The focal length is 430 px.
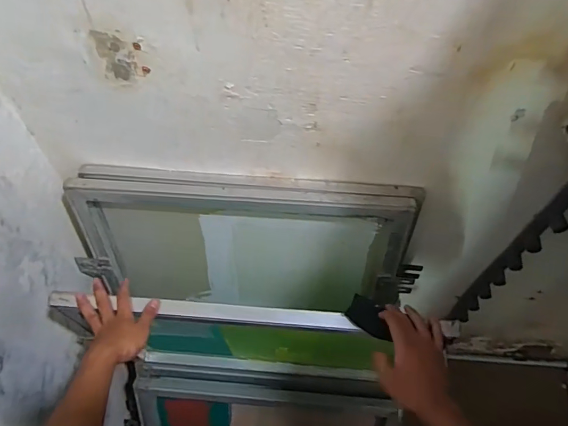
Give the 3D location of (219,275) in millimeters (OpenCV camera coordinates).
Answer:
(-154, 148, 1020)

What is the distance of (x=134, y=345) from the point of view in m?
0.629

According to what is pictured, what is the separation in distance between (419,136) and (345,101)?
15.9cm

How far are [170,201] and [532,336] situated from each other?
124.8cm

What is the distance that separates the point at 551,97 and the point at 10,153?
35.17 inches

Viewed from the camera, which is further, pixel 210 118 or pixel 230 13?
pixel 210 118

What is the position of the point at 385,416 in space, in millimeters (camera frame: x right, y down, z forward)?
(257, 515, 1082)

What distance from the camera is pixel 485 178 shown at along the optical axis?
785 mm

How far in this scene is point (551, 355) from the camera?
4.778 feet

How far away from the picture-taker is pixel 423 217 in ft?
3.004

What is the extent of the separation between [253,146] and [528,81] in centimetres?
44.3

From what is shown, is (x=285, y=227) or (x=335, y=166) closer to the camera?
(x=335, y=166)

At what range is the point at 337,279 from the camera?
101.1 centimetres

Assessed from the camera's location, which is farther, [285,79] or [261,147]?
[261,147]

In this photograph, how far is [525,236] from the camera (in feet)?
2.926

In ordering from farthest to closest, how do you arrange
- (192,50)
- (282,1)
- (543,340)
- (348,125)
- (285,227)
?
(543,340) → (285,227) → (348,125) → (192,50) → (282,1)

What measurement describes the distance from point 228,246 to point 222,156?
24.9 cm

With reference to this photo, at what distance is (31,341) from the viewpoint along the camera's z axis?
83.5cm

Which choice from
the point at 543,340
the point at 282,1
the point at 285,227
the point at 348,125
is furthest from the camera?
the point at 543,340

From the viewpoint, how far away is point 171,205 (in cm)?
87.9

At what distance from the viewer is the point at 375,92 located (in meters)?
0.649

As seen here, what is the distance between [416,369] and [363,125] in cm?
38.5

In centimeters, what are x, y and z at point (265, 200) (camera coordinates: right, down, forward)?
(-3.5, -2.4, 81.3)
